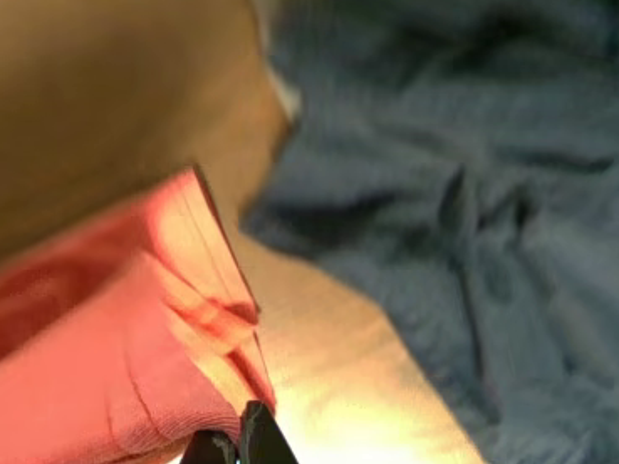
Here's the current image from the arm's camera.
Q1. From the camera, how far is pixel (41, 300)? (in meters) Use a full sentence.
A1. Pixel (41, 300) has a depth from the camera of 0.342 meters.

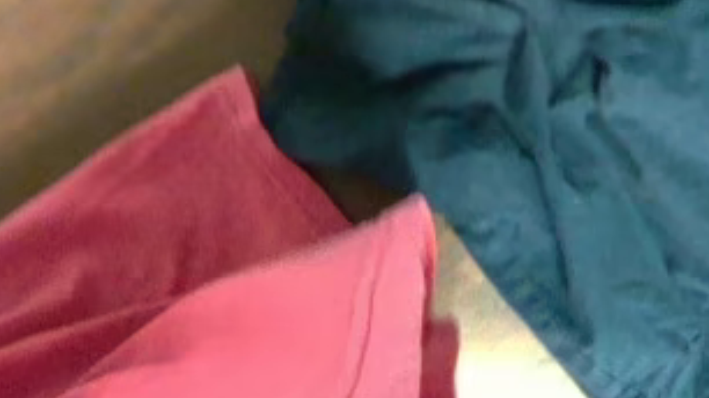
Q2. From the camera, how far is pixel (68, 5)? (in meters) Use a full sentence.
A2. Pixel (68, 5) has a depth from the camera of 0.376 meters.

